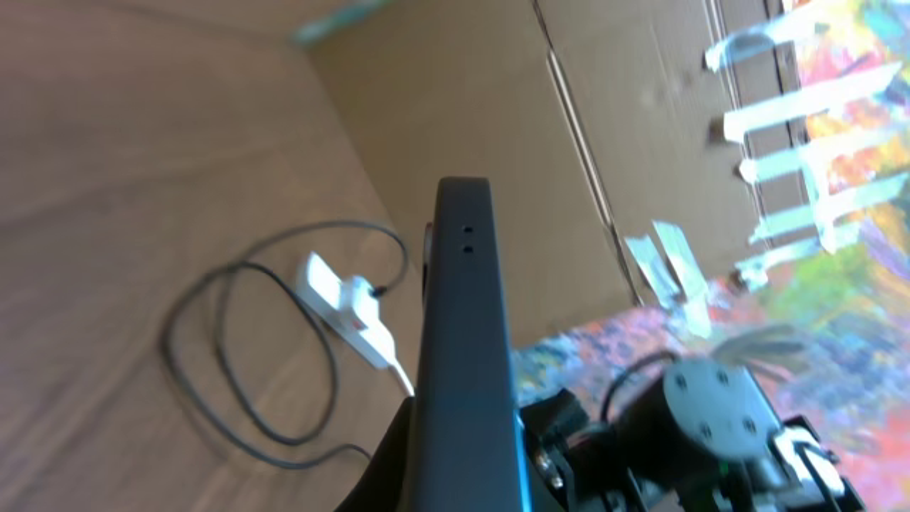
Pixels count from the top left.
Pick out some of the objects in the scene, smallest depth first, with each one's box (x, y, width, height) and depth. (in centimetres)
- white power strip: [296, 252, 118, 143]; 56.6 cm
- brown cardboard box: [310, 0, 449, 344]; 93.8 cm
- colorful patterned cloth: [513, 0, 397, 511]; 111.3 cm

